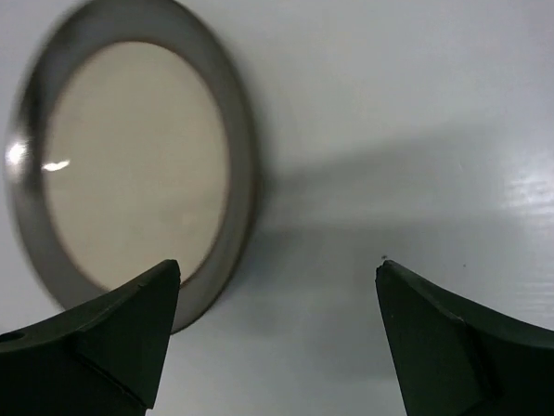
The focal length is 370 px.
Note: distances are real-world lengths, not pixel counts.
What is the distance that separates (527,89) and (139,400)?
0.630 ft

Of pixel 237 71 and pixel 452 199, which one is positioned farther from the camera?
pixel 237 71

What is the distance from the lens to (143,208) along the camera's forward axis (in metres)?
0.26

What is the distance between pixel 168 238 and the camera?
0.25 metres

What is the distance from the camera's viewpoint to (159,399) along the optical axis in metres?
0.27

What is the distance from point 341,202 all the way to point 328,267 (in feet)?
0.12

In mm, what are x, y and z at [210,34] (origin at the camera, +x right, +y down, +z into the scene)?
(-37, -97, 206)

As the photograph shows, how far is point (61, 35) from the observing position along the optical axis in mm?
262

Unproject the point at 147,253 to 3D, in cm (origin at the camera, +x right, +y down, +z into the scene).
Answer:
(-9.2, 3.2, 25.9)

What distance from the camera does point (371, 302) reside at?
0.19 m

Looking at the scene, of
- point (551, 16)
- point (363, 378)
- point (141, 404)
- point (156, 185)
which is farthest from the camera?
point (156, 185)

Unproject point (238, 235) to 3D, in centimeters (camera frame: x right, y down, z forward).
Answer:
(-2.1, 1.5, 20.0)

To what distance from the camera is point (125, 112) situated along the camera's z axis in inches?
10.14

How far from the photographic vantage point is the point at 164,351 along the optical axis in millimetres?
129

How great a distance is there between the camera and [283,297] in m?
0.22

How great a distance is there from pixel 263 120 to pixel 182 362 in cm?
17.4

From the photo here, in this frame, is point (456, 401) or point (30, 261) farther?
point (30, 261)

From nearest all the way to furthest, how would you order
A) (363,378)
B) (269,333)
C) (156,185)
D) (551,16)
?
(551,16)
(363,378)
(269,333)
(156,185)

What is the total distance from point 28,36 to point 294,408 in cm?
36.3

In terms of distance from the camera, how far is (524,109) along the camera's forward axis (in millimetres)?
158

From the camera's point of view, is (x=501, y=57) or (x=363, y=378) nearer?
(x=501, y=57)

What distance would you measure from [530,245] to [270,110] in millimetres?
149

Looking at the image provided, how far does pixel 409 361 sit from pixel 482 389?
0.134 feet
